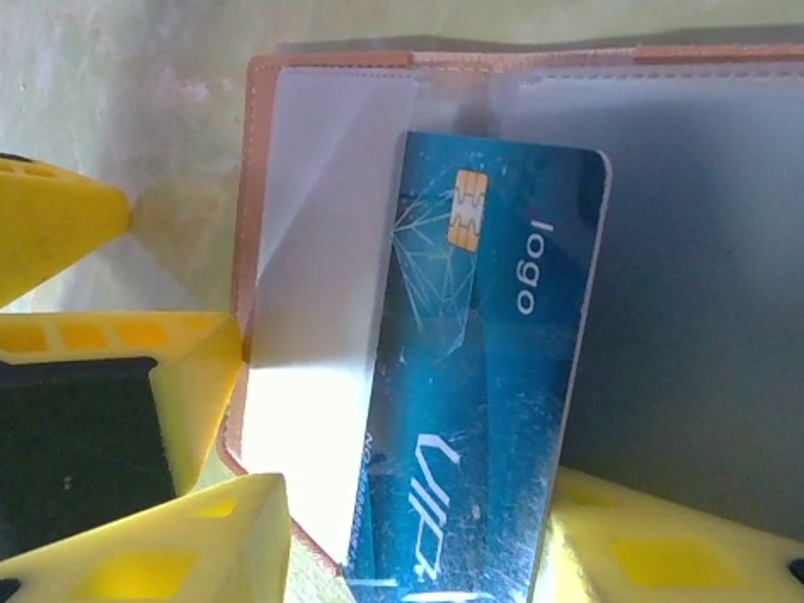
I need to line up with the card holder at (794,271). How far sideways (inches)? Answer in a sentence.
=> To line the gripper up with the card holder at (794,271), it needs to move 1.8 in right.
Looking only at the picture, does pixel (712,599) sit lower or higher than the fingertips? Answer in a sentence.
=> In the picture, pixel (712,599) appears lower than the fingertips.
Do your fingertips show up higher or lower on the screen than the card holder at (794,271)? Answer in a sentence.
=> In the photo, the fingertips appear lower than the card holder at (794,271).
